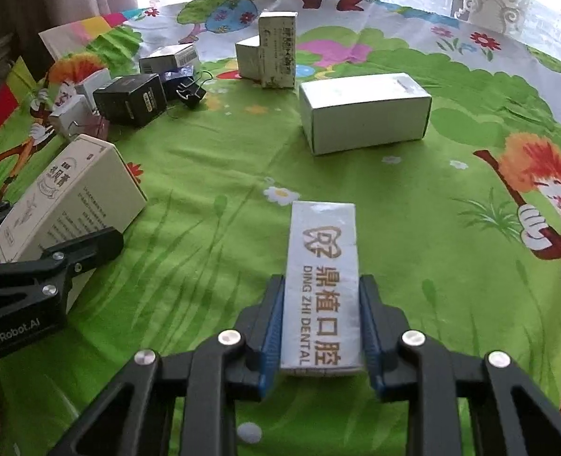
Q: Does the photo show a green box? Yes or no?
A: no
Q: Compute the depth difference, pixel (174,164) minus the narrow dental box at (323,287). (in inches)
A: roughly 3.6 inches
